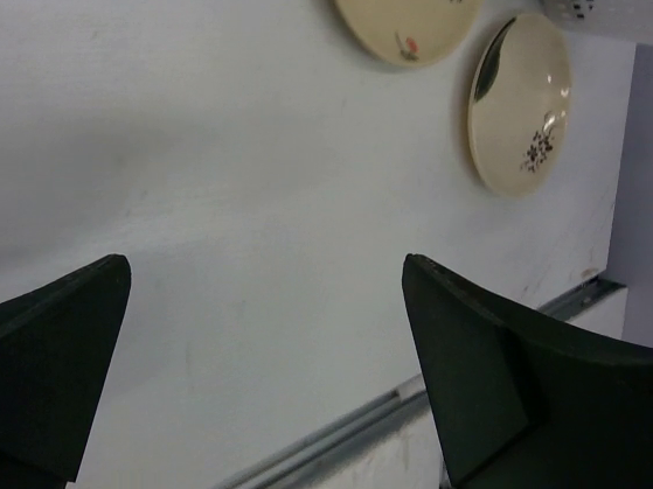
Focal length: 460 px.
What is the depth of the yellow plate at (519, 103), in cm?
36.7
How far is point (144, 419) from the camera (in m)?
0.245
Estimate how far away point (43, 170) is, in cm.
19.6
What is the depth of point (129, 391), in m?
0.237
